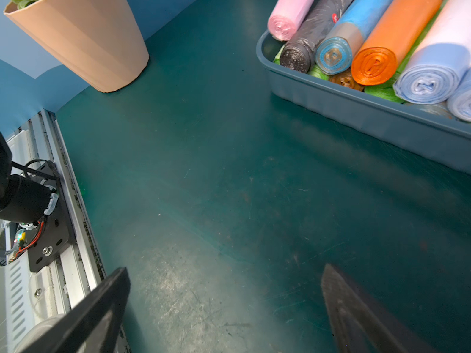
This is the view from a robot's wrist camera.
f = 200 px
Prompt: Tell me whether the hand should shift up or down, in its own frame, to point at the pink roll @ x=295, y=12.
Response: up

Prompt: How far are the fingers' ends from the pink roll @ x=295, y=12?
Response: 12.4 inches

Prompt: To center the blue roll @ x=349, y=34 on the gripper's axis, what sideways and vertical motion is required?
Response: 5.8 inches right; 4.6 inches up

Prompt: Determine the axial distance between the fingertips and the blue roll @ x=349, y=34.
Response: 8.3 inches

